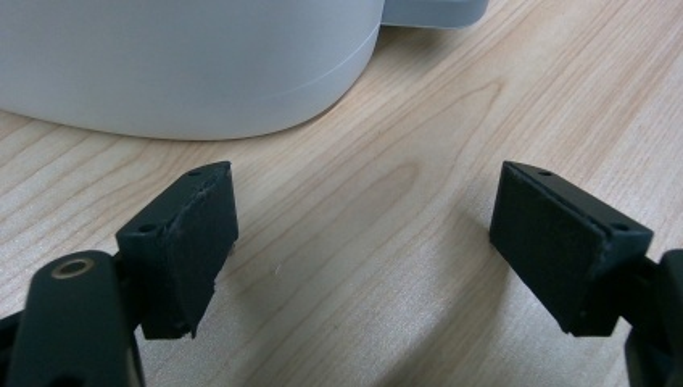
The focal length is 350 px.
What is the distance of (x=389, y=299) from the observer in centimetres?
9.7

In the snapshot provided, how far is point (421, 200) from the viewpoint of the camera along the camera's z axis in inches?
4.33

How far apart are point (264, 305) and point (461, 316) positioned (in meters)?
0.054

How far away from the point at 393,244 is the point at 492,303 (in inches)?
1.24

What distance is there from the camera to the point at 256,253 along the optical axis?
0.102 m

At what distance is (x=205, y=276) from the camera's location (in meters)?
0.076

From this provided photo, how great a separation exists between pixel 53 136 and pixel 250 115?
71 mm

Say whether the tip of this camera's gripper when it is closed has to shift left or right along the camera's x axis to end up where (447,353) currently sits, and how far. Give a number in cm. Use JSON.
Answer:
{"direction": "right", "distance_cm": 1.8}

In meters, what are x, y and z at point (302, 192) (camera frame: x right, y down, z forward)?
(-0.013, 0.000, 0.111)

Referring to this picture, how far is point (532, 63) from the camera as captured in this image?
13.4 centimetres

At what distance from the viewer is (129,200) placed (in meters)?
0.109

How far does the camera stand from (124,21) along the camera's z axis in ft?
0.257

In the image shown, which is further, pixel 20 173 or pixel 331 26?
pixel 20 173

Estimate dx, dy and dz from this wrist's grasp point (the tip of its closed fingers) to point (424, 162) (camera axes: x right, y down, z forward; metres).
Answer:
(0.017, -0.012, 0.004)

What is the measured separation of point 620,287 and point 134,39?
0.116 meters

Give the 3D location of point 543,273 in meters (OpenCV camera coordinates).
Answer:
(0.044, 0.017, 0.076)

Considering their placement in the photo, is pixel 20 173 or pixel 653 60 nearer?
pixel 20 173

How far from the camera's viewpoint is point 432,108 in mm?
125

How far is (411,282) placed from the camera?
0.326ft

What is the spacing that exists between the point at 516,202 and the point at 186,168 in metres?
0.098

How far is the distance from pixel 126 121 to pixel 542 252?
120mm

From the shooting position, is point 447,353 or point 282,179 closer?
point 447,353

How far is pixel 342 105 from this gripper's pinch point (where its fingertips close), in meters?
0.037

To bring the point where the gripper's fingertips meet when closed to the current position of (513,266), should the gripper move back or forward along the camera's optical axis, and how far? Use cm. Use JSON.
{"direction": "back", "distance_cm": 2.2}

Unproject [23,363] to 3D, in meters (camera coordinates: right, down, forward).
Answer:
(-0.040, 0.022, 0.044)

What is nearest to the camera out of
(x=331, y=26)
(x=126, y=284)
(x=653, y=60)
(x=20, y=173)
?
(x=126, y=284)

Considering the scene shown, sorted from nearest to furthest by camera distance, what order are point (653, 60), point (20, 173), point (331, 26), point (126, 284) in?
point (126, 284), point (331, 26), point (20, 173), point (653, 60)
